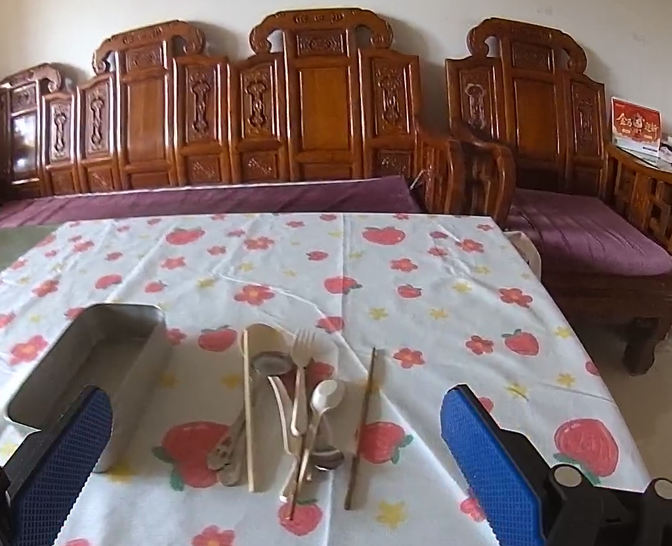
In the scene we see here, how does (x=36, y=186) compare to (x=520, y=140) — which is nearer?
(x=520, y=140)

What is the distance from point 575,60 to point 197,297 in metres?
1.619

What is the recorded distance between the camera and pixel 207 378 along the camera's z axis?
42.1 centimetres

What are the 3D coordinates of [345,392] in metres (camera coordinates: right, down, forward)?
(0.012, 0.124, 0.410)

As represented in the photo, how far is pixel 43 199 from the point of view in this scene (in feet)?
4.723

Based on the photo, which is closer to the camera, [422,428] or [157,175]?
[422,428]

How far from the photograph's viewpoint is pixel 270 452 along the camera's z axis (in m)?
0.340

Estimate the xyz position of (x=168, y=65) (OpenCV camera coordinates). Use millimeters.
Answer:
(-626, -823, 1335)

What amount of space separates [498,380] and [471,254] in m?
0.309

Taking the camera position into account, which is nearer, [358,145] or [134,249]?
[134,249]

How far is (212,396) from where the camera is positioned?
39.6 cm

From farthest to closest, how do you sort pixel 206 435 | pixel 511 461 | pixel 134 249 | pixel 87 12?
1. pixel 87 12
2. pixel 134 249
3. pixel 206 435
4. pixel 511 461

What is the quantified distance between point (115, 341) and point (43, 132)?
1.604m

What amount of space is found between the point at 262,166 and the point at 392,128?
49.4 centimetres

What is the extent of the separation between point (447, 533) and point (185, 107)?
1555mm

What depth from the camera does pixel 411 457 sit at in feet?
1.102

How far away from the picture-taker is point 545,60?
125.9cm

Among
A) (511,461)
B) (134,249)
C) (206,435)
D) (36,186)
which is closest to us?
(511,461)

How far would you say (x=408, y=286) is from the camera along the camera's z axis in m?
0.595

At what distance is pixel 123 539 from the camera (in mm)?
241

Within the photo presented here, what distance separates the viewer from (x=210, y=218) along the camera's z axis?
83.8 cm

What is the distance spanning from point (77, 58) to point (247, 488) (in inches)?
73.58

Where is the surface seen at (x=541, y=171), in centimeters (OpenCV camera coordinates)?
(79.7, -38.2, 137.8)
